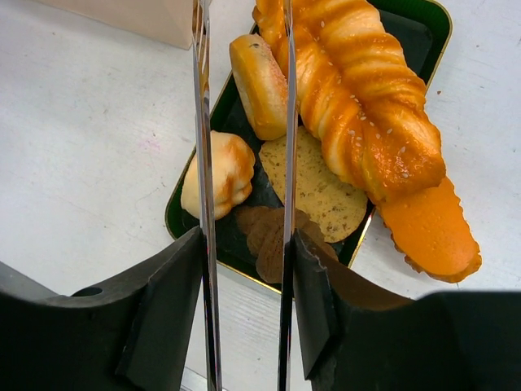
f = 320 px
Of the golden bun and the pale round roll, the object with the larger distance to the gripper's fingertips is the golden bun.
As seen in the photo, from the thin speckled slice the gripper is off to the left.
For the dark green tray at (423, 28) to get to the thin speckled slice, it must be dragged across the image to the left.
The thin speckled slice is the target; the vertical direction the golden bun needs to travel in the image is down.
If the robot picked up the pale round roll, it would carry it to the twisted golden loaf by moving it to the right in the frame.
